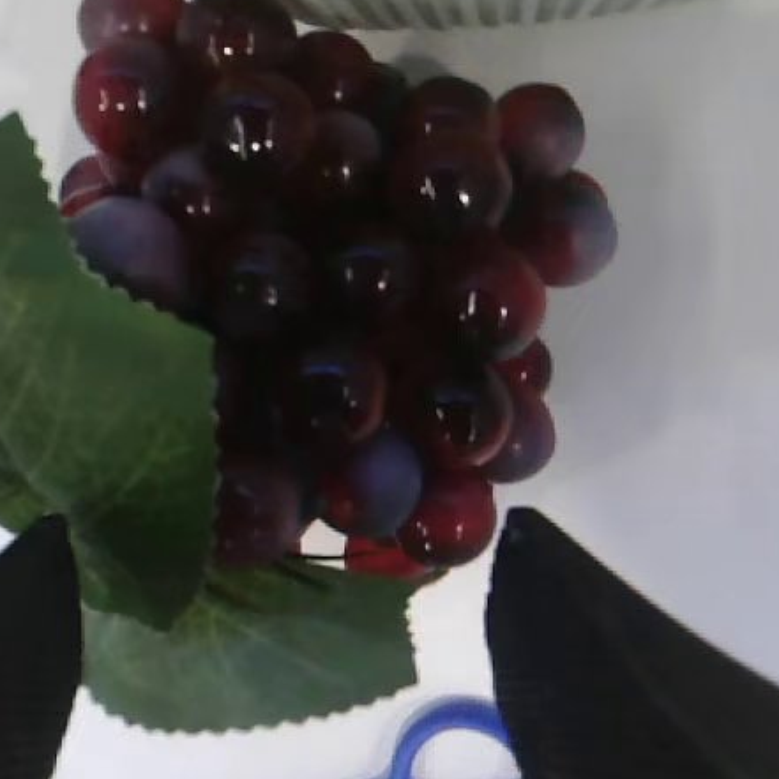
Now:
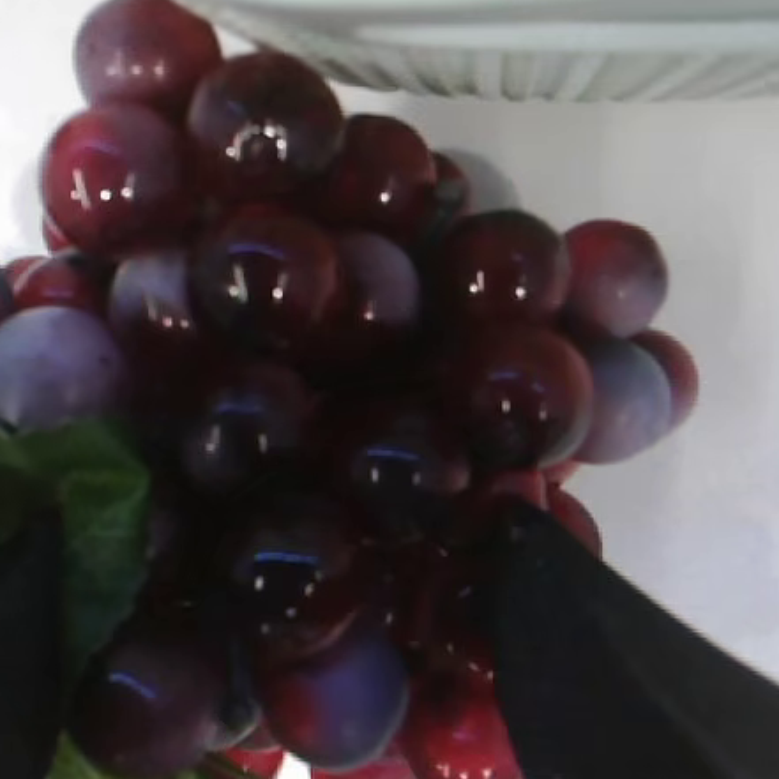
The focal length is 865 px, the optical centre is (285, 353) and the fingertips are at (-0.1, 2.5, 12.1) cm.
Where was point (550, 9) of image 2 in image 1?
out of view
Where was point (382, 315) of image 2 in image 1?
[356, 165]
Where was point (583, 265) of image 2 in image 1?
[518, 124]
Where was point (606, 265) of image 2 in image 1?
[536, 121]
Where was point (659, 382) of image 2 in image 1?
[595, 216]
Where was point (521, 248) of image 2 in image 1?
[459, 105]
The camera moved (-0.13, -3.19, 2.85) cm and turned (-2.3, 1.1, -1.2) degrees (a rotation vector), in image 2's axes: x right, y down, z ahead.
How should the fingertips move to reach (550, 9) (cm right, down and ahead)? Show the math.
In image 1: out of view, so can't triangulate
Estimated depth ≈ 13.1 cm
Right of the camera = (x − centre x) × depth / focal length = (550 − 285) × 13.1 / 865 = 4.0 cm
Down from the camera = (y − centre y) × depth / focal length = (9 − 353) × 13.1 / 865 = -5.2 cm
Offset = (right, down, depth) − fingertips = (4.0, -5.2, 13.1) − (-0.1, 2.5, 12.1) = (4.1, -7.7, 1.0) cm
Would closing now pinch that exact spot? no
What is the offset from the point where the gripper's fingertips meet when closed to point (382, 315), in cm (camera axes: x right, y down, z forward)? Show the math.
In image 1: (356, 165)
Lens distortion: small
Corrected for the turn = (356, 165) rotated by (2.3, -1.1, 1.2) degrees = (344, 130)
Shift in y = 130 − 315 = -185 px
Pixels from centre = 130 − 353 = -223 px
Depth = (focal length × move down − pixels from centre × move ahead) / shift = (865 × (-3.19) − (-223) × 2.85) / (-185) = (-2759.35 − (-635.55)) / (-185) = -2123.8 / (-185) = 11.5 cm
Right of the camera = (x − centre x) × depth / focal length = (382 − 285) × 11.5 / 865 = 1.3 cm
Down from the camera = (y − centre y) × depth / focal length = (315 − 353) × 11.5 / 865 = -0.5 cm
Offset = (right, down, depth) − fingertips = (1.3, -0.5, 11.5) − (-0.1, 2.5, 12.1) = (1.4, -3.0, -0.6) cm
Would closing now pinch that exact spot? no
